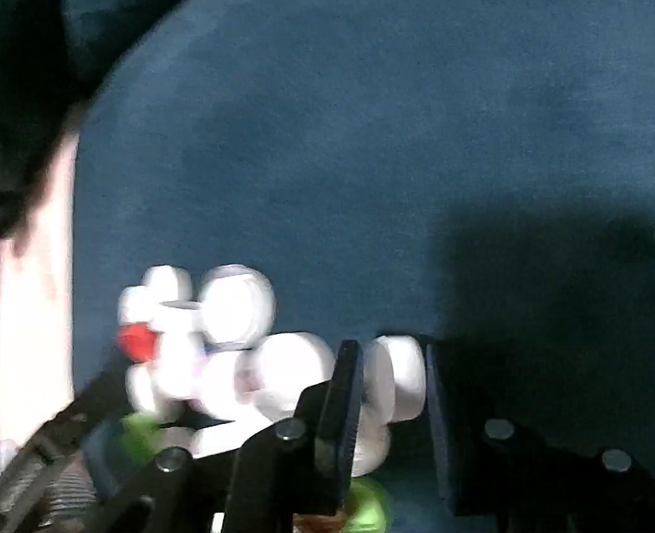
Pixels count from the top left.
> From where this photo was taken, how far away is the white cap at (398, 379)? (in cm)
12.9 cm
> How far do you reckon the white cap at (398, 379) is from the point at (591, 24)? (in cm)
16.2 cm
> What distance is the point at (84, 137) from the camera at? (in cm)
37.5 cm
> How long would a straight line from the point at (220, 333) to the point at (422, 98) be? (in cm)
13.5 cm
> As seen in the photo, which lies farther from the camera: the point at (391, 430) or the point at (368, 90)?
the point at (368, 90)
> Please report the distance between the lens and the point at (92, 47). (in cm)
32.3 cm
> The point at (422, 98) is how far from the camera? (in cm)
14.9 cm
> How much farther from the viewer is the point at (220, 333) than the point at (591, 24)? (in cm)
6.4 cm
